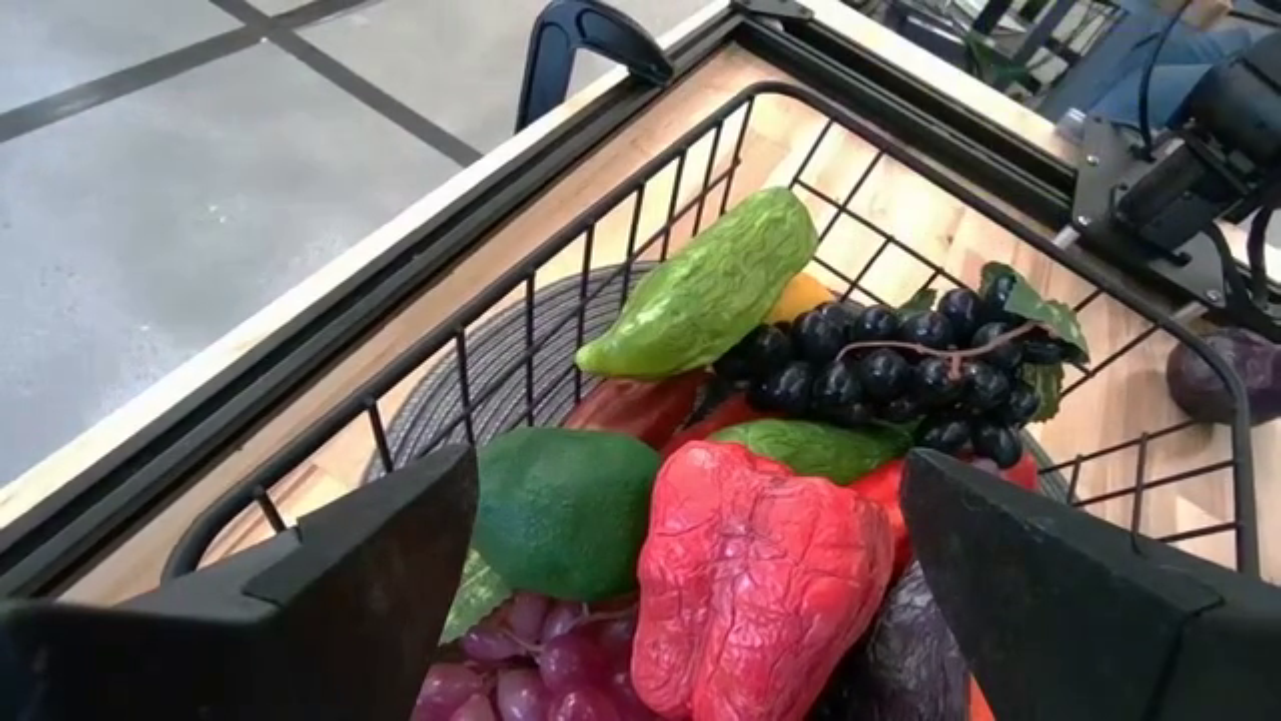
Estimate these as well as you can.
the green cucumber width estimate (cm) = 4.0
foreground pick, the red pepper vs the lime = red pepper
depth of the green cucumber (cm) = 23.4
